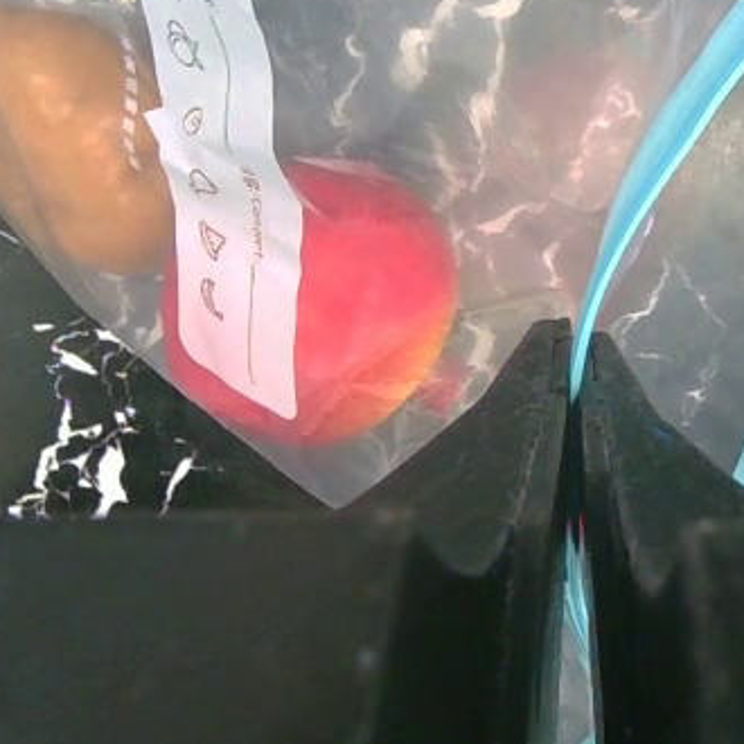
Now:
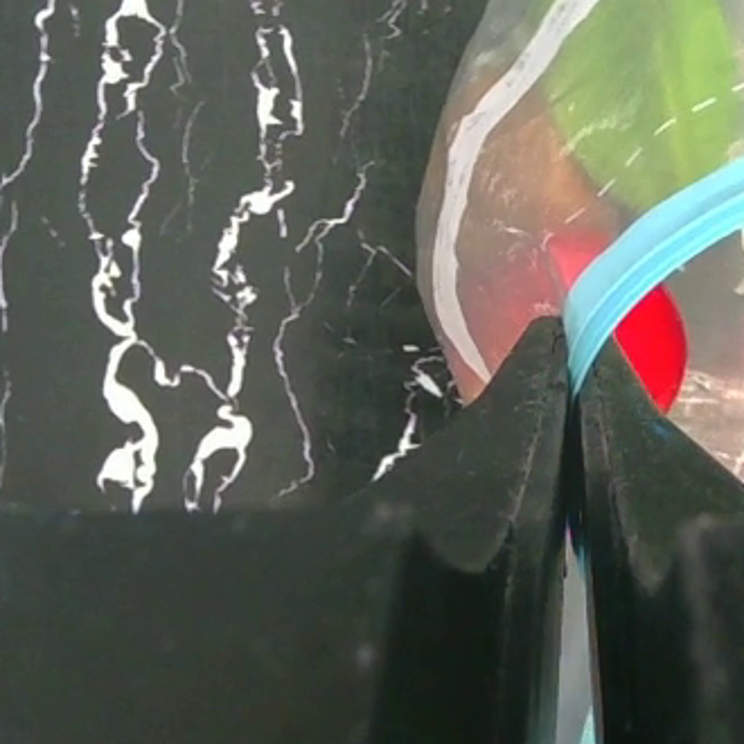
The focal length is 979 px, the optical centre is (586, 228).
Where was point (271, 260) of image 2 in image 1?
out of view
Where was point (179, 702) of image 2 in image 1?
on the gripper
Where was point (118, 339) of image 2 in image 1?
out of view
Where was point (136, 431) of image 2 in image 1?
out of view
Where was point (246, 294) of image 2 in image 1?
out of view
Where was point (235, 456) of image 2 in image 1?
out of view
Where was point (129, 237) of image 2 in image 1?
out of view
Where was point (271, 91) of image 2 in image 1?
out of view
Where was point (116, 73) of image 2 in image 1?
out of view
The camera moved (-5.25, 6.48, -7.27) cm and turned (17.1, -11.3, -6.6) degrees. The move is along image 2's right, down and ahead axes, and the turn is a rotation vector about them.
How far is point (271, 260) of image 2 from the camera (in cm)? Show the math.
Match in image 1: out of view, so can't triangulate
Depth by eye ≈ 40.5 cm
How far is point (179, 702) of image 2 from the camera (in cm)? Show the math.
Match in image 1: it moves with the camera, so can't triangulate
Depth by eye ≈ 3.0 cm
